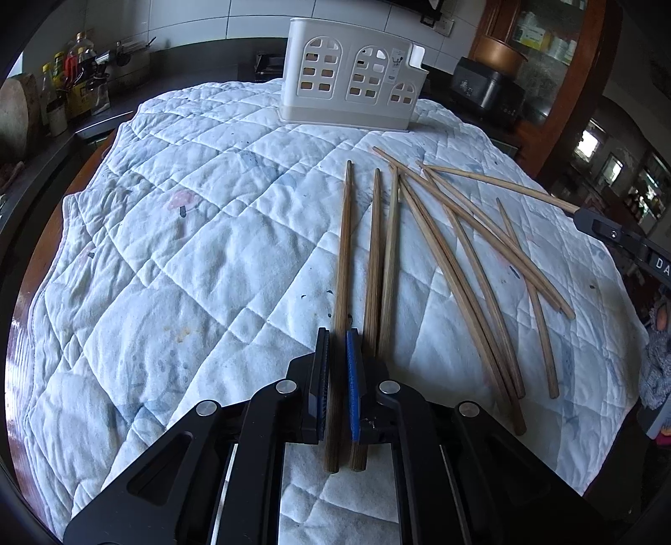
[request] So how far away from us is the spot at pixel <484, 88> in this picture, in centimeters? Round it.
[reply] 70 cm
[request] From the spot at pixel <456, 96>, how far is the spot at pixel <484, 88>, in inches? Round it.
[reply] 6 in
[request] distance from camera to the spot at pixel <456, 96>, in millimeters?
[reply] 832 mm
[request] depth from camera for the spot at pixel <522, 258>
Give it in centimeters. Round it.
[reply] 20 cm
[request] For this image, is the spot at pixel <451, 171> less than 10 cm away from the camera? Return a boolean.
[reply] false
